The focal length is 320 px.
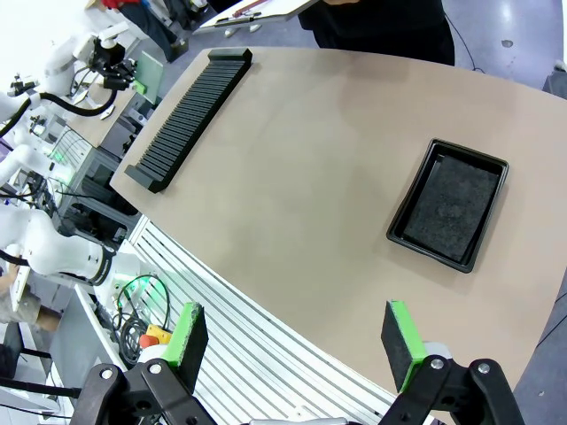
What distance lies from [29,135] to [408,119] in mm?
2678

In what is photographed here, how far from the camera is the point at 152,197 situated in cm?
82.0

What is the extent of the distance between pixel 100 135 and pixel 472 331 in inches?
75.52

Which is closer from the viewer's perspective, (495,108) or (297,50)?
(495,108)

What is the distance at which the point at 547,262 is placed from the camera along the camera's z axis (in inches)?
13.63

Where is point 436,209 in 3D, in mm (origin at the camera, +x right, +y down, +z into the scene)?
(232, -13, 452)

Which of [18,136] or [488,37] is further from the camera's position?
[18,136]

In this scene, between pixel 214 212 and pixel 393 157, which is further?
pixel 214 212

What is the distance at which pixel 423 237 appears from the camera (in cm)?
44.8

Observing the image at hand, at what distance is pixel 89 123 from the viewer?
178.6 centimetres

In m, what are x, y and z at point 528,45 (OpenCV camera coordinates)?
(1.412, -0.999, 1.254)

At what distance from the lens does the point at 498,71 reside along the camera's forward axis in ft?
4.309

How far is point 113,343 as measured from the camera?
2.842 feet

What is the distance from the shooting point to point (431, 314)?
40.9 centimetres

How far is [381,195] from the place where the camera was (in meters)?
0.518

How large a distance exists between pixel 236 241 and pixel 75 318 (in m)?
0.825

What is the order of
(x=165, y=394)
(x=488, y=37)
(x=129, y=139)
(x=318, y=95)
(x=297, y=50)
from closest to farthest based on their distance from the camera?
(x=165, y=394)
(x=318, y=95)
(x=297, y=50)
(x=488, y=37)
(x=129, y=139)

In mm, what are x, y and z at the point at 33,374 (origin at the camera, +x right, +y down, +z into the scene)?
(-2625, 1641, 2280)

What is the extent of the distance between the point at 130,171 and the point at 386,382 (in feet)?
2.705

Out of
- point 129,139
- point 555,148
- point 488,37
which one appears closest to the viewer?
point 555,148

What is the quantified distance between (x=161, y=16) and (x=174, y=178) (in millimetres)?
3517

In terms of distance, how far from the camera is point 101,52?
1.958ft

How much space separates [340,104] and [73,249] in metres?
0.784
